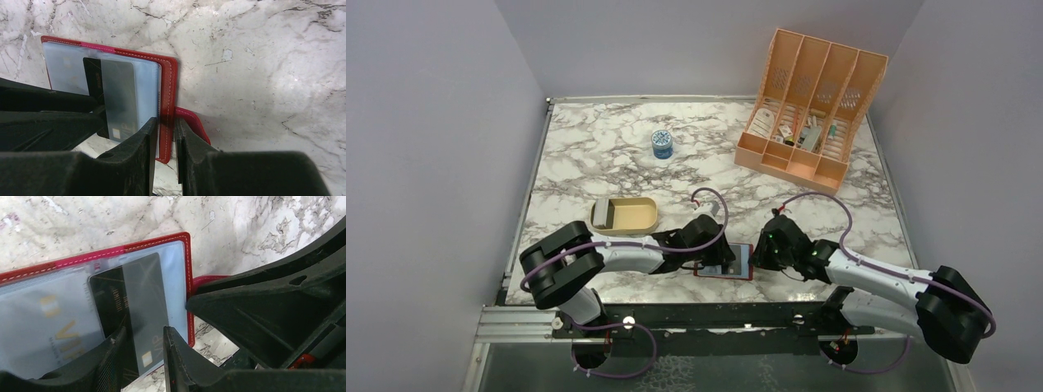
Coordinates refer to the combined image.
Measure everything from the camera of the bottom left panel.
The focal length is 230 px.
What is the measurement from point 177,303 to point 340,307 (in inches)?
4.02

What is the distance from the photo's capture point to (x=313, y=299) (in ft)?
0.456

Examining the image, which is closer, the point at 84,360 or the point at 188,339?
the point at 84,360

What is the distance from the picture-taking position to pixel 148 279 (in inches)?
6.30

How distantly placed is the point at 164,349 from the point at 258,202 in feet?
0.604

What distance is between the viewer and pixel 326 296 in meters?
0.131

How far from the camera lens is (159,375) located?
203 mm

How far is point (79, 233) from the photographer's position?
0.425ft

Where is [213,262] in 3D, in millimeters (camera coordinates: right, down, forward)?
(37, -29, 217)

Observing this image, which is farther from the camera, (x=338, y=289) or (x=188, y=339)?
(x=188, y=339)

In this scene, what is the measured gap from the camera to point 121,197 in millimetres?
142

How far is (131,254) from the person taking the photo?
0.489 ft

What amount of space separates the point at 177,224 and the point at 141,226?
33 millimetres

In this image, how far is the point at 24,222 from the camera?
0.111 metres

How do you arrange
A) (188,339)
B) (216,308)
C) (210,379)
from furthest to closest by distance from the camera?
(188,339), (216,308), (210,379)

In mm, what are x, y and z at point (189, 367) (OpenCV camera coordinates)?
(6, 26, 81)

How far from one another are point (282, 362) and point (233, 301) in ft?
0.171
